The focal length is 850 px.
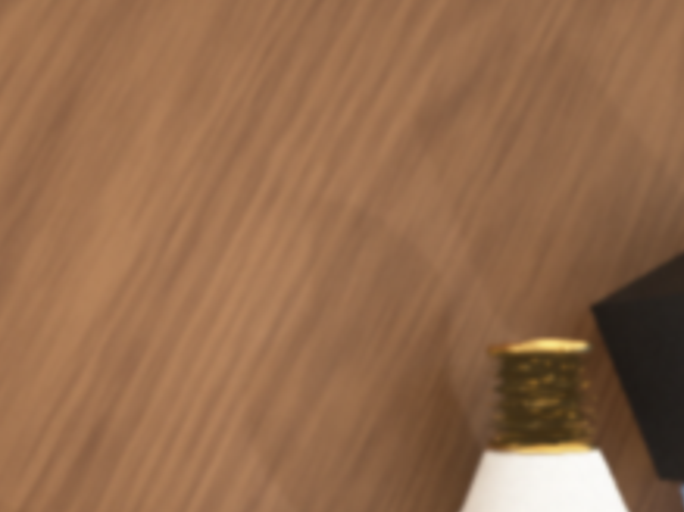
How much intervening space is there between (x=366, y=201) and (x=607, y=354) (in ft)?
0.18

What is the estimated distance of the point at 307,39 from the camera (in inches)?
5.79

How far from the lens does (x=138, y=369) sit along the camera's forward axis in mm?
126

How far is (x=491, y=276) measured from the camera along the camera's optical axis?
0.513ft

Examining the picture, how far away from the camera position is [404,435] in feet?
0.47

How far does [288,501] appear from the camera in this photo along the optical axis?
5.23 inches

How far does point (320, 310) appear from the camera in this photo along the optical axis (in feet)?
0.46

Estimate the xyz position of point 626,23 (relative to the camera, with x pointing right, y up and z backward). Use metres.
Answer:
(0.053, 0.043, -0.178)

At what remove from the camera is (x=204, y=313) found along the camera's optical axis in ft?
0.43

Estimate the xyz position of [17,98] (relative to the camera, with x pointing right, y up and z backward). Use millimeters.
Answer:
(-47, 23, -124)

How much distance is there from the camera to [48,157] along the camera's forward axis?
125mm

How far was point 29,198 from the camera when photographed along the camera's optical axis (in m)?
0.12

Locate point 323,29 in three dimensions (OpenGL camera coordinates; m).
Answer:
(-0.004, 0.037, -0.149)
